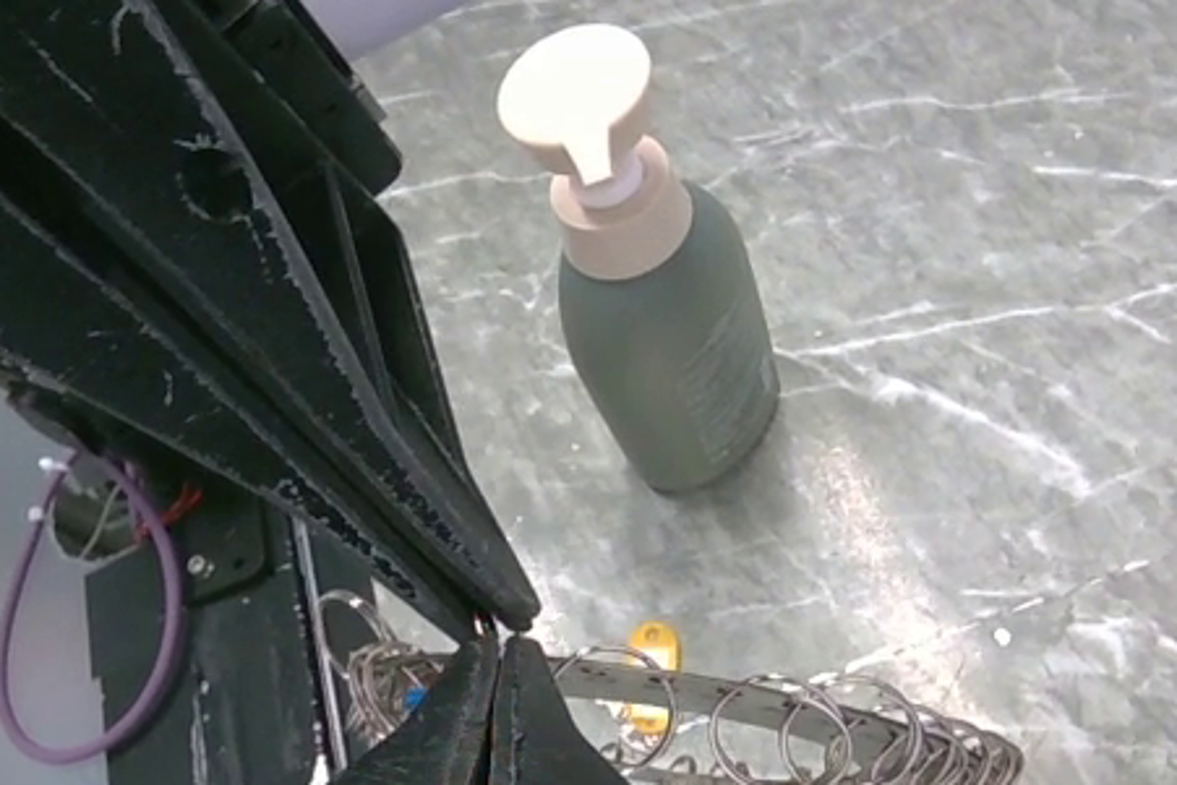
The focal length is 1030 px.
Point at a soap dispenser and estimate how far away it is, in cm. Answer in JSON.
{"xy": [658, 301], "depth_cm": 36.0}
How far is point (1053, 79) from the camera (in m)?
0.493
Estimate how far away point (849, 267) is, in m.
0.490
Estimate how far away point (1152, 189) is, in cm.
45.3
